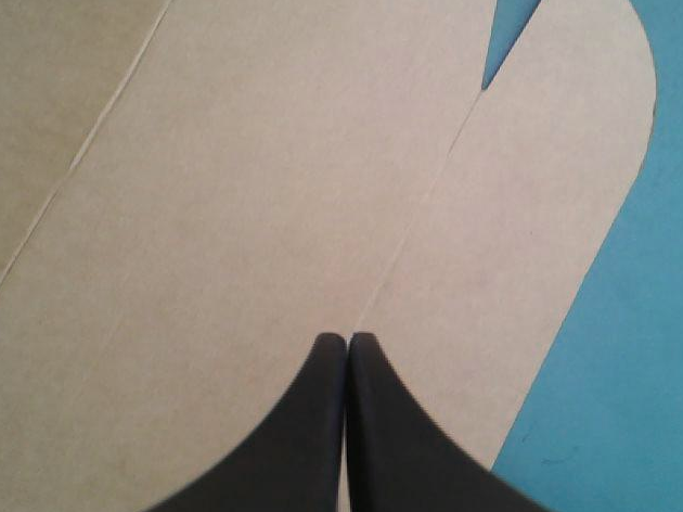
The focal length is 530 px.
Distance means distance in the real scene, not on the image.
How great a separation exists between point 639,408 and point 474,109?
190 mm

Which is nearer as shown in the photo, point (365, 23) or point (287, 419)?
point (287, 419)

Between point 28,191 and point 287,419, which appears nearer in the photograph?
point 287,419

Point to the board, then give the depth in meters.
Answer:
(267, 191), 0.304 meters

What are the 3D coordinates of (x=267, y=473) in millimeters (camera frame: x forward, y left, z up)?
(69, 9, -27)

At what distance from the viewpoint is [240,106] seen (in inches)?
12.04

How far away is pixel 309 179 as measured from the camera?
30.5 centimetres

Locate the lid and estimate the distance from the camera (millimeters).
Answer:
[515,256], 305 millimeters

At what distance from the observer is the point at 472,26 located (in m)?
0.309

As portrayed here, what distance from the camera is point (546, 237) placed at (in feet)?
1.004

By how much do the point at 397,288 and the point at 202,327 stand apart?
111 mm

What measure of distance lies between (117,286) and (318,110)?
0.151 metres

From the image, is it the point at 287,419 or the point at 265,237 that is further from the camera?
the point at 265,237

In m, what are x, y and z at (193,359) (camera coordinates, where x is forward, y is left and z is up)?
(0.300, 0.082, -0.057)

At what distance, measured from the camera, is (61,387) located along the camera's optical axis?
0.298 metres

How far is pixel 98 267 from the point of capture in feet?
0.989

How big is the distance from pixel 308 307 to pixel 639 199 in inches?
7.80

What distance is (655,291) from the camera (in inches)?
12.05

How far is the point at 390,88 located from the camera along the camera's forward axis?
1.009 feet
